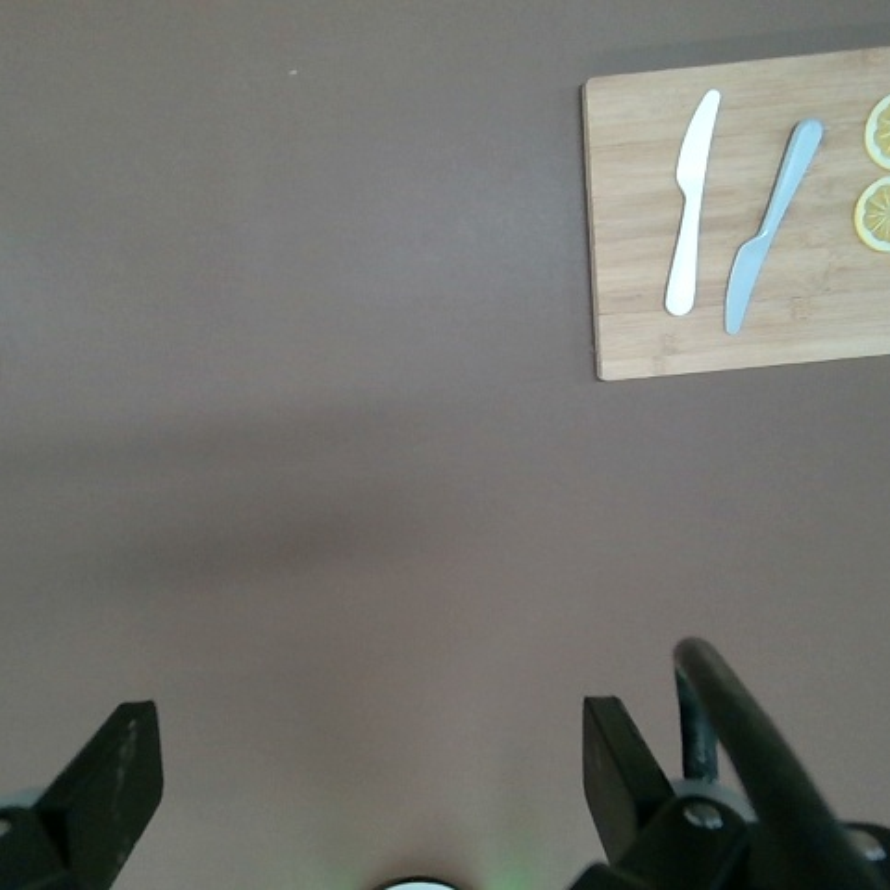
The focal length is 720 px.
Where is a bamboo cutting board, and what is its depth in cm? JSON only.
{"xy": [831, 297], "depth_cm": 58.2}
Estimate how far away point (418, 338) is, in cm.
60.6
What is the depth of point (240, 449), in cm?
62.4
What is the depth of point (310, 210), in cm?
58.7
